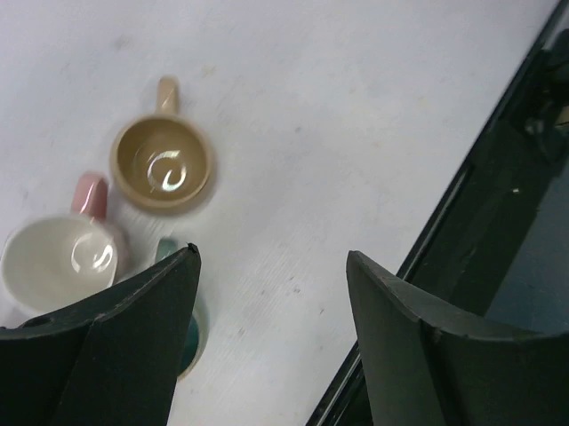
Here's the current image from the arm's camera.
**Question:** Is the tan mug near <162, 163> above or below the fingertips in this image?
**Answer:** In the image, the tan mug near <162, 163> is above the fingertips.

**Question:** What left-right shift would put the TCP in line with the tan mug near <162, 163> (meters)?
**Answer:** From here, 0.131 m to the left.

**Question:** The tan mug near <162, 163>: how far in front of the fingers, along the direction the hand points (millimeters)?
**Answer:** Estimated 207 mm.

